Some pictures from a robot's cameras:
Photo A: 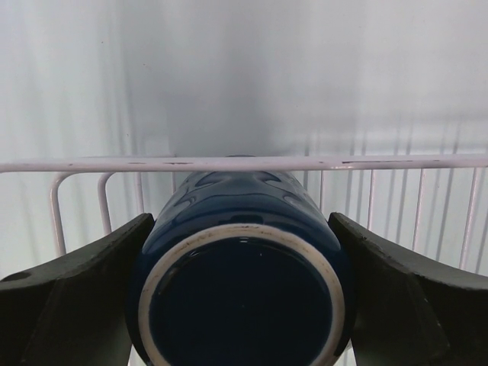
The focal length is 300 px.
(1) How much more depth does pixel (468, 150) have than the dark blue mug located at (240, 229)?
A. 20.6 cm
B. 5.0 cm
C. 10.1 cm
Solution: C
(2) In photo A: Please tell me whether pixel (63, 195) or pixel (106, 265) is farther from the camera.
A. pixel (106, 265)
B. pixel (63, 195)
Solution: B
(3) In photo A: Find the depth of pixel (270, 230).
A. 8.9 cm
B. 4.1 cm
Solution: A
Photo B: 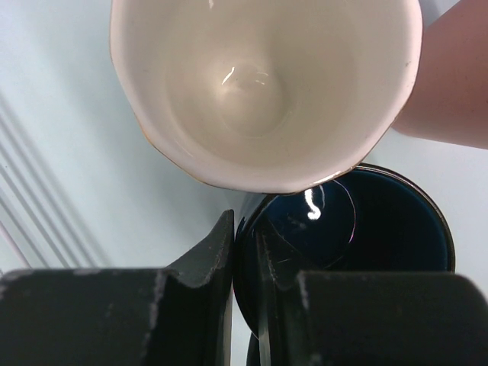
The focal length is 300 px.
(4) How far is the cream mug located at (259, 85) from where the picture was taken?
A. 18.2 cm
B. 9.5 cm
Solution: A
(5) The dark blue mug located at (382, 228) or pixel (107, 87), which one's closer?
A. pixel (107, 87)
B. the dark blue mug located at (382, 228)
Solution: B
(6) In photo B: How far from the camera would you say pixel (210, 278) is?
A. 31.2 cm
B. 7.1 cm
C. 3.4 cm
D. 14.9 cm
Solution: B
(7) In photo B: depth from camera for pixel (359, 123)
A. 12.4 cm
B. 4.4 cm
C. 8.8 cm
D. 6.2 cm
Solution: C
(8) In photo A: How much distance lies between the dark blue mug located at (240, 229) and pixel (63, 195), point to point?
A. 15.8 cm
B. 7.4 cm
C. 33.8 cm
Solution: A
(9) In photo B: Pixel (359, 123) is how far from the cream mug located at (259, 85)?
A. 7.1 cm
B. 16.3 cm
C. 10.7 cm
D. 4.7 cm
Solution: C
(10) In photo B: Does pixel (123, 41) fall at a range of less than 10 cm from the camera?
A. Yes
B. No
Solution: A
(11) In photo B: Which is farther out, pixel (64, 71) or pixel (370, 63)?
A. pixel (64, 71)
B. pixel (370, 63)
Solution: A
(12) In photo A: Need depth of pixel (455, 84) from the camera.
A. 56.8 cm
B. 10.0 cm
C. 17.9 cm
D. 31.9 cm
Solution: C
